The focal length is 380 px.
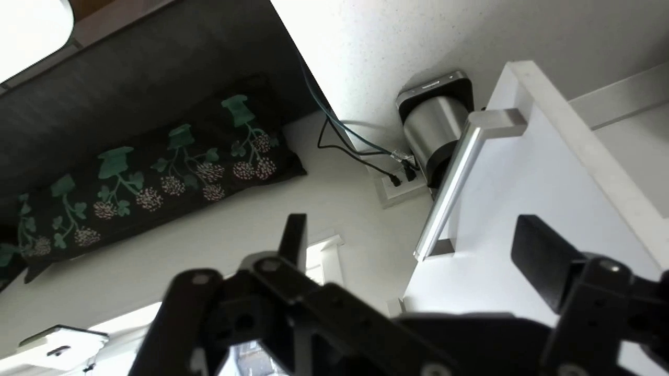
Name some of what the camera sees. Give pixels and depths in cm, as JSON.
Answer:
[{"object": "pale wall", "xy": [360, 229], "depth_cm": 108.0}]

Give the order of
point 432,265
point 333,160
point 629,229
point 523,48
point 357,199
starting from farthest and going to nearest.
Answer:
1. point 333,160
2. point 357,199
3. point 523,48
4. point 432,265
5. point 629,229

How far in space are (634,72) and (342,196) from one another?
827mm

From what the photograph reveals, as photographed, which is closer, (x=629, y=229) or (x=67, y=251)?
(x=629, y=229)

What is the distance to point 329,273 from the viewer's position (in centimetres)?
102.7

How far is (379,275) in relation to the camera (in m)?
0.985

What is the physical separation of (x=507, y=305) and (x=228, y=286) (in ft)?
0.862

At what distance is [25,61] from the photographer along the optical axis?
2.843ft

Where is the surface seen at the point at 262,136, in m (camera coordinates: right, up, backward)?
(-0.235, 0.166, -1.202)

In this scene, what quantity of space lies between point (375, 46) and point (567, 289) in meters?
0.735

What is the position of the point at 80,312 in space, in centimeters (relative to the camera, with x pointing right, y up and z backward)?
(-89.4, -42.8, -133.4)

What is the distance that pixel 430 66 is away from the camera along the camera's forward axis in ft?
2.779

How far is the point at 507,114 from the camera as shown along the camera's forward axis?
0.800 feet

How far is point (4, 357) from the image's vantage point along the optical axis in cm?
131.5

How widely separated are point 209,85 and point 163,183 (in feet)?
1.142

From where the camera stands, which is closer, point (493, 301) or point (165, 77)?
point (493, 301)

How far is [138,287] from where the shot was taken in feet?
4.244

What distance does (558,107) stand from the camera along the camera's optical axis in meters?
0.221
